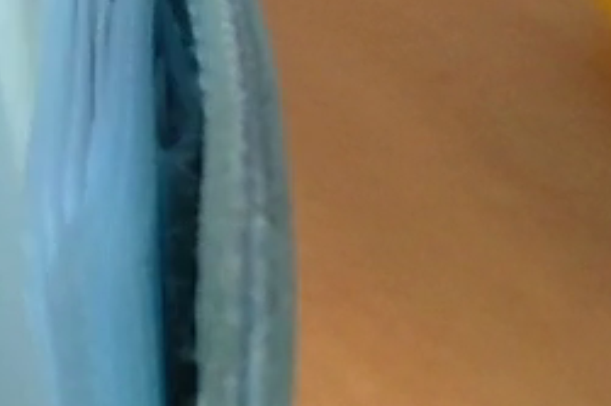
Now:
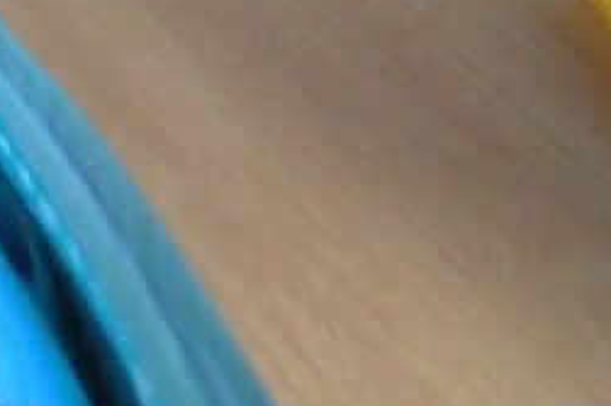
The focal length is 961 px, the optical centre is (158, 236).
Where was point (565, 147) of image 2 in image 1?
[610, 192]
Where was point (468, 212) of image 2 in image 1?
[514, 260]
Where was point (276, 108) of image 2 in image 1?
[314, 154]
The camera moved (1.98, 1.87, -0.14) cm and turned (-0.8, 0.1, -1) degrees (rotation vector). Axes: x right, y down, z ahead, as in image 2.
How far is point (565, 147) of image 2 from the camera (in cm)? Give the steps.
Match in image 1: (610, 192)
Lens distortion: small
Without the rotation = (610, 192) rotated by (0.8, -0.1, 1) degrees = (609, 186)
Disparity in x = 609 − 565 = 44 px
Pixels from centre = 609 − 158 = 451 px
Depth = (focal length × move right − pixels from centre × move ahead) ÷ disparity = (961 × 1.98 − 451 × (-0.14)) ÷ 44 = (1902.78 − (-63.14)) ÷ 44 = 1965.92 ÷ 44 = 44.7 cm
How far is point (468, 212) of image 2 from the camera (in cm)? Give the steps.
Match in image 1: (514, 260)
Lens distortion: small
Without the rotation = (514, 260) rotated by (0.8, -0.1, 1) degrees = (512, 253)
Disparity in x = 512 − 468 = 44 px
Pixels from centre = 512 − 158 = 354 px
Depth = (focal length × move right − pixels from centre × move ahead) ÷ disparity = (961 × 1.98 − 354 × (-0.14)) ÷ 44 = (1902.78 − (-49.56)) ÷ 44 = 1952.34 ÷ 44 = 44.4 cm
